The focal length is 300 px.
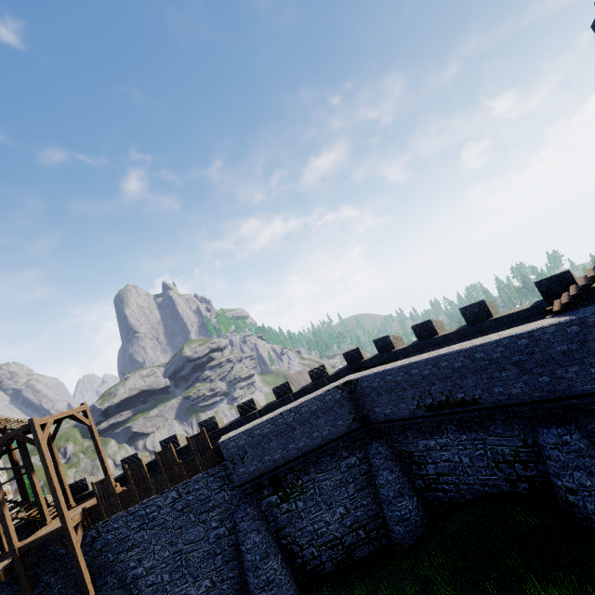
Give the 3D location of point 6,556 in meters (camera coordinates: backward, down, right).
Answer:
(-18.19, 15.83, -17.82)

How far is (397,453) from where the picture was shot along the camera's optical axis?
54.1ft

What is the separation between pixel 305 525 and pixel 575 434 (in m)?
13.8

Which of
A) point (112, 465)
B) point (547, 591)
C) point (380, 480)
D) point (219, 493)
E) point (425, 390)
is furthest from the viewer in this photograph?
point (112, 465)

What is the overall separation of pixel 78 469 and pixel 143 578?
7715cm

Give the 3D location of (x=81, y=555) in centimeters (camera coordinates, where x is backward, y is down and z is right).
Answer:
(-1588, 1377, -1154)

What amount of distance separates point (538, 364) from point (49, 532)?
24.9 meters

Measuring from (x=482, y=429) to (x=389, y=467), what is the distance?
17.8ft

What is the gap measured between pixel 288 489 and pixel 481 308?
48.0ft

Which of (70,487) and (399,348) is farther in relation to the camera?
(70,487)

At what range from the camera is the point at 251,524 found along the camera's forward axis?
1622 centimetres

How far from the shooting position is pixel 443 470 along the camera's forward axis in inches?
586

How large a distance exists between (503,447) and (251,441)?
12.3m

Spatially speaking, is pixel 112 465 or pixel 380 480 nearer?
pixel 380 480

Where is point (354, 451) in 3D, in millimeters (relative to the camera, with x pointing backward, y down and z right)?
(-17156, 8873, 3297)

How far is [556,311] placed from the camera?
36.2 feet

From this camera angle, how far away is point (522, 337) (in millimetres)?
11164

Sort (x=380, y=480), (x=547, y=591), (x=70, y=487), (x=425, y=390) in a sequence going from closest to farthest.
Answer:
(x=547, y=591)
(x=425, y=390)
(x=380, y=480)
(x=70, y=487)

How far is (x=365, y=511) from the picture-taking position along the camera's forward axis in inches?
659

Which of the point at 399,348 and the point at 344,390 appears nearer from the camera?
the point at 344,390

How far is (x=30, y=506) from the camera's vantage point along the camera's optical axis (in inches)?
771

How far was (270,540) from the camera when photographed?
53.1ft

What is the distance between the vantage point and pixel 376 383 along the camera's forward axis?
15836mm
